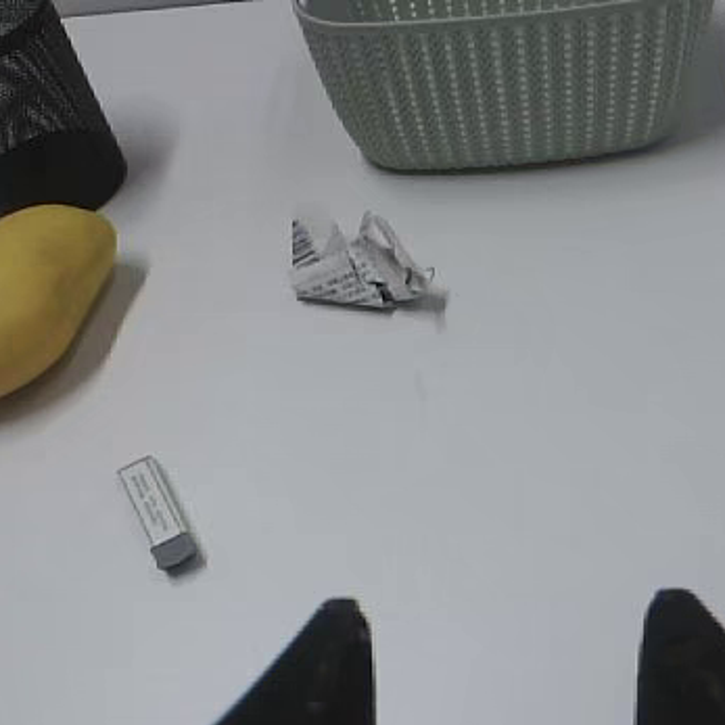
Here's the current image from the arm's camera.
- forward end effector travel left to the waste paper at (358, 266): 37 centimetres
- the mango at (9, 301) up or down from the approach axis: down
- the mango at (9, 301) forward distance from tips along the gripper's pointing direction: 31 centimetres
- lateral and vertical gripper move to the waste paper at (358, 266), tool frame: left: 6 centimetres / down: 4 centimetres
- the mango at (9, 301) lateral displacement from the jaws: left: 20 centimetres
